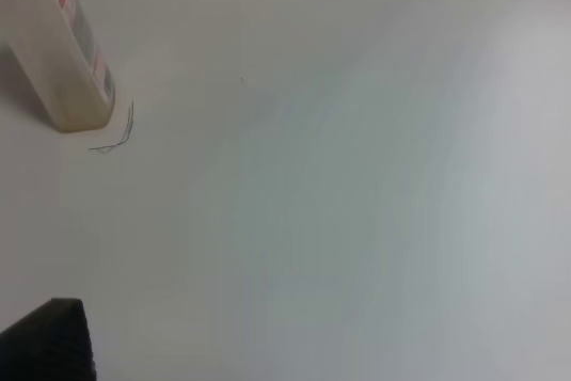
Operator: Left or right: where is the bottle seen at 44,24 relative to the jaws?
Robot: Pretty sure it's left.
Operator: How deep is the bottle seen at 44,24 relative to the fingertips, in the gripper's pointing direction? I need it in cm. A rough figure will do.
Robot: Approx. 31 centimetres.
